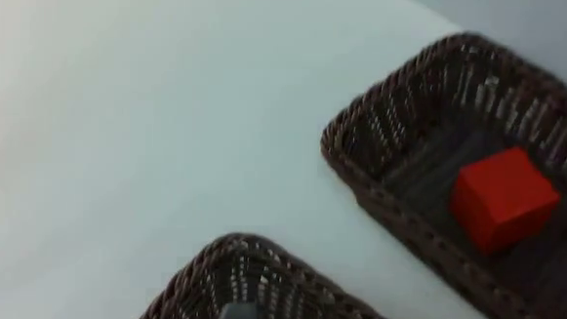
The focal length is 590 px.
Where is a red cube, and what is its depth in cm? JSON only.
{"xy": [504, 197], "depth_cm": 42.1}
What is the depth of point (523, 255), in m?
0.45
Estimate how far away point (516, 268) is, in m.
0.45
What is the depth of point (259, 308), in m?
0.43
